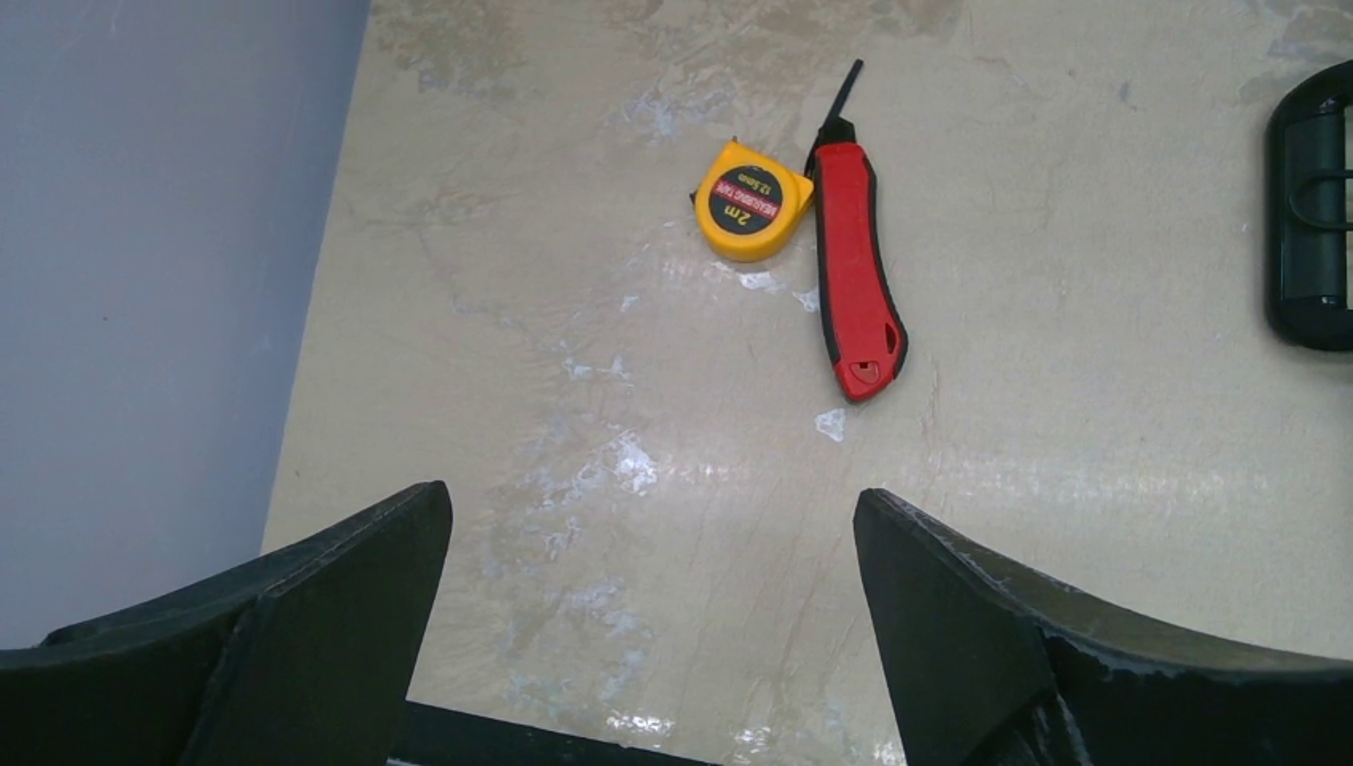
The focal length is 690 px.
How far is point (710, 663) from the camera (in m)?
0.358
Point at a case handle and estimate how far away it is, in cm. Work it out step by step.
Pixel: (1312, 208)
Opposite edges: (1310, 77), (1310, 348)
Apparent span = 348 - 77 = 271 px
Real span: about 13.2 cm
Depth = focal length * real span / apparent span = 690 * 13.2 / 271 = 33.6 cm
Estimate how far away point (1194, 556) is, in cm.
32.0
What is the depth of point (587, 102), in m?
0.428
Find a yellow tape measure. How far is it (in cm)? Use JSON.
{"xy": [750, 200], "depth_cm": 37.3}
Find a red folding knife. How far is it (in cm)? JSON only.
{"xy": [854, 272], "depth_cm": 35.6}
